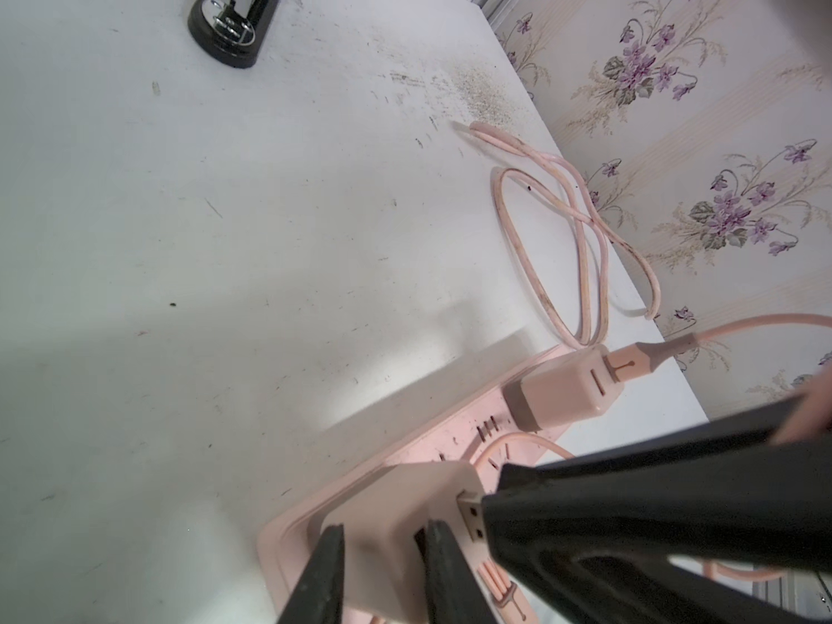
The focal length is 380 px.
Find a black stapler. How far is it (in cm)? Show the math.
Position in the image: (231, 29)
Edges: (191, 34), (266, 34)
Apparent size = 266 - 191 = 75 px
Physical size ≈ 4.3 cm
Depth = focal length * physical size / apparent size = 380 * 4.3 / 75 = 21.8 cm
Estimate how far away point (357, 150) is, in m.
0.252
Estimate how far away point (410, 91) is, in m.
0.323
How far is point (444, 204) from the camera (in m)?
0.291
